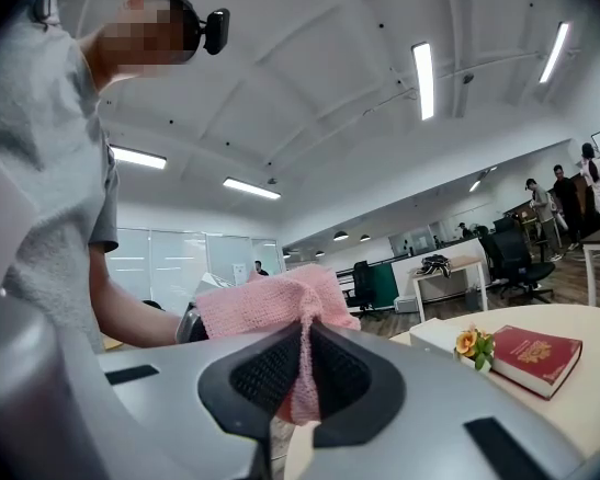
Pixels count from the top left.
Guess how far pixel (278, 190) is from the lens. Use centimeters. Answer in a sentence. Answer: Pixel (278, 190) lies at roughly 445.1 cm from the camera.
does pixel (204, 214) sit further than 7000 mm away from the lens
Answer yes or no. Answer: No
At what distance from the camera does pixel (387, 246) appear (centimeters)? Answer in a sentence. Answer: In this image, the depth of pixel (387, 246) is roughly 460.2 cm.
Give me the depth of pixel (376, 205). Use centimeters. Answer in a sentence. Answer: Pixel (376, 205) lies at roughly 328.0 cm from the camera.
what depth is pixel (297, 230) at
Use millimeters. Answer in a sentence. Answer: Seen from the camera, pixel (297, 230) lies at a depth of 4554 mm.
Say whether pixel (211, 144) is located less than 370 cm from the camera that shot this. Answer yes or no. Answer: Yes
